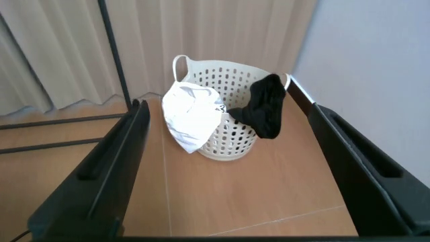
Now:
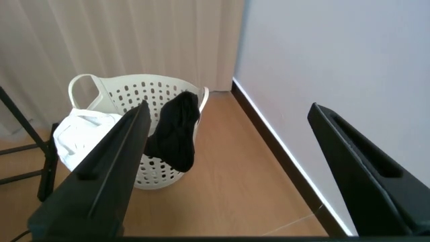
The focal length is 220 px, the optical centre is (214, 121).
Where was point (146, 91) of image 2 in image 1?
[221, 76]
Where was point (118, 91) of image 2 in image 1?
[200, 73]
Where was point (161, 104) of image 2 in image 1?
[231, 89]
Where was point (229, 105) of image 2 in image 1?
hidden
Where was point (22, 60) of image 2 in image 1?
[125, 41]
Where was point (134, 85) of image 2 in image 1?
[213, 70]
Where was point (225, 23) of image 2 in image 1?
[293, 22]
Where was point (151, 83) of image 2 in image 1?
[227, 69]
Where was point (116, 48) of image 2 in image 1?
[199, 37]
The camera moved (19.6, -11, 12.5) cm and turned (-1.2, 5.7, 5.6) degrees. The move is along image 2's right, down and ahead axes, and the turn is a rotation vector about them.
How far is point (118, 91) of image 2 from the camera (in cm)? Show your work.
In image 1: (200, 73)
Lens distortion: small
With the camera's turn undone = (200, 73) rotated by (1.2, -5.7, -5.6) degrees = (173, 70)
Shift in x = 173 - 118 = 55 px
Pixels from centre = 173 - 214 = -41 px
Depth = (focal length * move right - pixels from centre * move ahead) / shift = (220 * 19.6 - (-41) * 12.5) / 55 = (4312 - (-512.5)) / 55 = 4824.5 / 55 = 87.7 cm
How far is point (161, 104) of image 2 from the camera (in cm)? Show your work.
In image 1: (231, 89)
Lens distortion: small
With the camera's turn undone = (231, 89) rotated by (1.2, -5.7, -5.6) degrees = (206, 84)
Shift in x = 206 - 161 = 45 px
Pixels from centre = 206 - 214 = -8 px
Depth = (focal length * move right - pixels from centre * move ahead) / shift = (220 * 19.6 - (-8) * 12.5) / 45 = (4312 - (-100)) / 45 = 4412 / 45 = 98.0 cm
